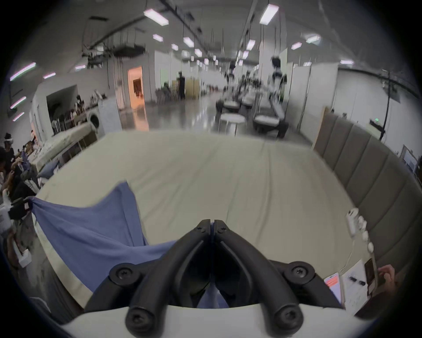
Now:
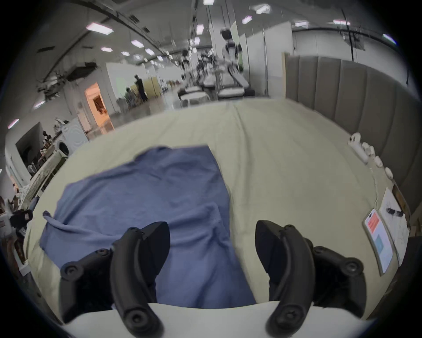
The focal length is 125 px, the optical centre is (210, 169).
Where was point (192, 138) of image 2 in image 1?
[229, 181]
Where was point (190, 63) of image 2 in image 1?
[235, 77]
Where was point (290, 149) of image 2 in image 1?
[297, 214]
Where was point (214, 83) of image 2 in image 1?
[252, 103]
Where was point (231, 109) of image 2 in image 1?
[264, 153]
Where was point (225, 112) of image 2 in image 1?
[259, 156]
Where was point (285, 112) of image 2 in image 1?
[308, 171]
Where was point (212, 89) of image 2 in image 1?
[249, 108]
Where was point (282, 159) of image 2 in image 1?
[288, 222]
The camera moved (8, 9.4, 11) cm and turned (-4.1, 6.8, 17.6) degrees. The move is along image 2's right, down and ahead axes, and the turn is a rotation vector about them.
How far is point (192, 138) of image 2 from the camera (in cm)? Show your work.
Same point in image 1: (229, 181)
Lens distortion: small
Without the rotation = (229, 181) rotated by (4.1, -6.8, -17.6) degrees = (216, 168)
Shift in y = 168 - 138 = 30 px
Pixels from centre = 168 - 169 = -1 px
Depth = (focal length · move down - pixels from centre · move ahead) / shift = (125 · 9.4 - (-1) · 11) / 30 = (1175 - (-11)) / 30 = 1186 / 30 = 39.5 cm
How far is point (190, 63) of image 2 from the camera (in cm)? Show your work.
Same point in image 1: (235, 77)
Lens distortion: too large to triangulate
Estimated depth ≈ 257.3 cm
